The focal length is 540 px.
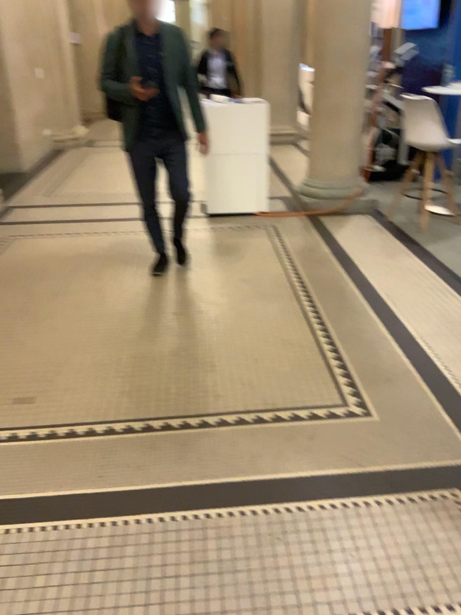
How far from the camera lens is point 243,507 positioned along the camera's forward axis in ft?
6.28

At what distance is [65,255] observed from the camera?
171 inches

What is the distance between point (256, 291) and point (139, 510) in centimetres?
194

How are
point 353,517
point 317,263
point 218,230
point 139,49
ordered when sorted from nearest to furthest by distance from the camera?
point 353,517
point 139,49
point 317,263
point 218,230

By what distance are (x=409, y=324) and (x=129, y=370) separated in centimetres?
160

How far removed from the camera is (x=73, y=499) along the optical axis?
196 cm

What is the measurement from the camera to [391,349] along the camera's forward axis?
9.41 feet

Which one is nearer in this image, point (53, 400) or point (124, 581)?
point (124, 581)

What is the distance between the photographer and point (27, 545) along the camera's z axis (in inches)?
70.3

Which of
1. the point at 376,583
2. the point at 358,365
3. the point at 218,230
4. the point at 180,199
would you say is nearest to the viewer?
the point at 376,583

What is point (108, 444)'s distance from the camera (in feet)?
7.36

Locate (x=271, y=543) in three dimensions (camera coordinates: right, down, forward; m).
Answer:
(0.13, 0.77, 1.78)

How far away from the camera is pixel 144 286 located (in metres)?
3.73

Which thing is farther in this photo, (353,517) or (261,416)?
(261,416)

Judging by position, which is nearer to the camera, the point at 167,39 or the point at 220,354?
the point at 220,354

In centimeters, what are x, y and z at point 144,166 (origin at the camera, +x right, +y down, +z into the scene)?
(-59, -96, 373)

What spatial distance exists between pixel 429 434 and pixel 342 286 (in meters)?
1.57

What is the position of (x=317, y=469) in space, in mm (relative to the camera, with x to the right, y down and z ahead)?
(332, 616, 2070)

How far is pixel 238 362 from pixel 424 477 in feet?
3.57

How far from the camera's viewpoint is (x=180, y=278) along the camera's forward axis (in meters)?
3.83

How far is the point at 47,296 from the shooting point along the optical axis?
11.9ft

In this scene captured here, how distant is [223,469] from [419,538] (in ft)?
2.38

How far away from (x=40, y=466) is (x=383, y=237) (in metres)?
3.40
